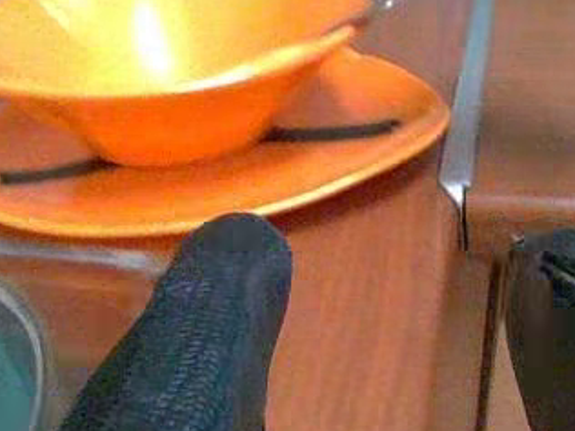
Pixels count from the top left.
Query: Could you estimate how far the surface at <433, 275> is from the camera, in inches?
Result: The surface at <433, 275> sits about 10.3 in away.
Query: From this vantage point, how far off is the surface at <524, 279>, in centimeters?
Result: 9.5 cm, roughly.
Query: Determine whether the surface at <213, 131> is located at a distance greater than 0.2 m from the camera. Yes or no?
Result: yes
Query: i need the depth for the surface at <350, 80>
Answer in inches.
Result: 15.6 in, roughly.
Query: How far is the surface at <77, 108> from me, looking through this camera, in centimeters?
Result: 27.6 cm or so.
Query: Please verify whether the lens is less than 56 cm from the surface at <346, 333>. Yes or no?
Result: yes
